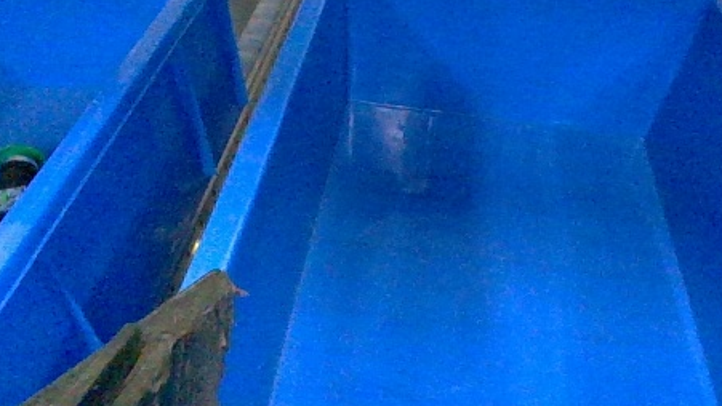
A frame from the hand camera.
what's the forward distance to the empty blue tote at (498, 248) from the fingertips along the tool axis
35.1 cm

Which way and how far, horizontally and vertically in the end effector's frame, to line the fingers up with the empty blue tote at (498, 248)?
Right by 4.8 cm / down by 26.6 cm

